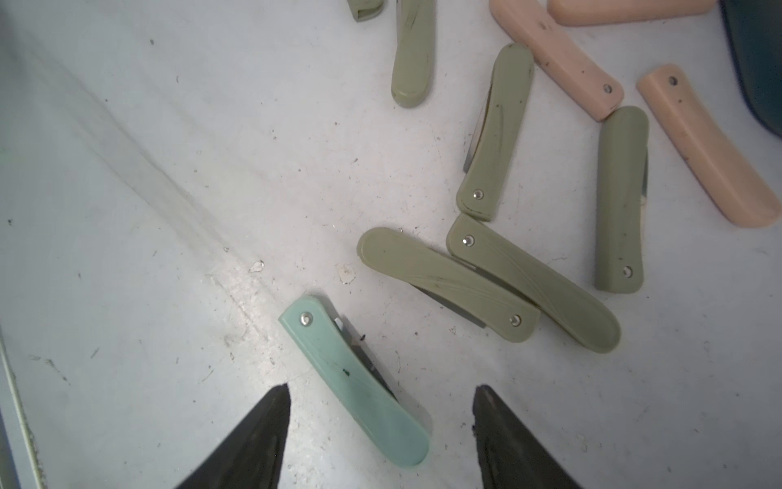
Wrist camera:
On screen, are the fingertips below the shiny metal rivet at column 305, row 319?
Yep
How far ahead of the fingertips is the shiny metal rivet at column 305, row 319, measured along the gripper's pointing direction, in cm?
~4.8 centimetres
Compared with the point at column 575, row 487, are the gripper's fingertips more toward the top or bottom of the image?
Top
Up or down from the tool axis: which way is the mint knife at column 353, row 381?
Down
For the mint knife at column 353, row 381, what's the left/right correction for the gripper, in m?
Left by 0.015 metres
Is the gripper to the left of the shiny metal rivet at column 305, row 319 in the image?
Nope
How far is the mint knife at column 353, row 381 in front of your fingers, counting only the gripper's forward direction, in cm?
~3.5 centimetres
